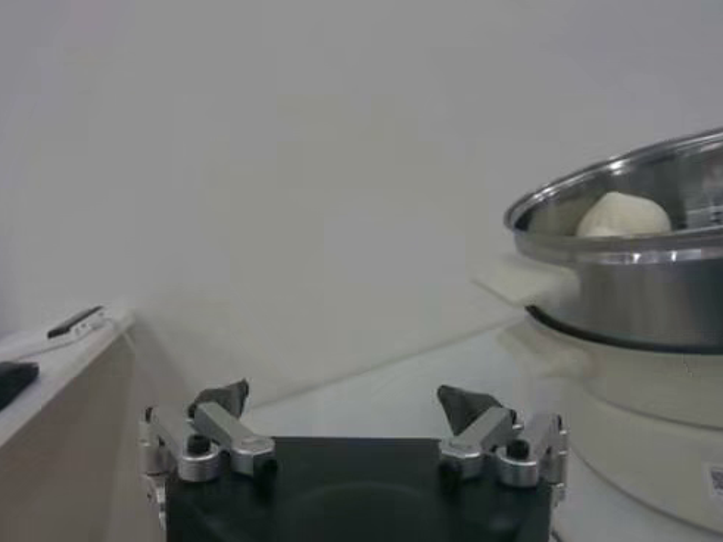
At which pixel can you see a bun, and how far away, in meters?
[622,217], 0.447 meters

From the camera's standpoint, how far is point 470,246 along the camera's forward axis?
2.273ft

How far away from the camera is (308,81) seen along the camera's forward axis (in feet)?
2.056

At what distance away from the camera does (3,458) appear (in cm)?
71.2

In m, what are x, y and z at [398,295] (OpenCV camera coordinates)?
(0.051, 0.035, 0.700)

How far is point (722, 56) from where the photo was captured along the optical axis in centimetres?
65.1

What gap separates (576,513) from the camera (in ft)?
1.274

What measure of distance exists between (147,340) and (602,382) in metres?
0.585

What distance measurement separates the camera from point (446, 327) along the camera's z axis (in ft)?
2.352

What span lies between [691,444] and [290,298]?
48.5 cm

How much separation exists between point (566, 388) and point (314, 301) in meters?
0.372

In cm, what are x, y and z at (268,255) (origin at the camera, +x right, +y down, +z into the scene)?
(-13.1, -2.2, 67.2)

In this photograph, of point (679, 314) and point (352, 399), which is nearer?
point (679, 314)

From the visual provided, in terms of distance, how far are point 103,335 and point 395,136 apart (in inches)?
17.92

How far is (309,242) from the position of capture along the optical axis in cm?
67.3

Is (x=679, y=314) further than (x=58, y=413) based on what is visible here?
No

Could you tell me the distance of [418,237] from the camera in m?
0.685

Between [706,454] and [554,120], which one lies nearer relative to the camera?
[706,454]
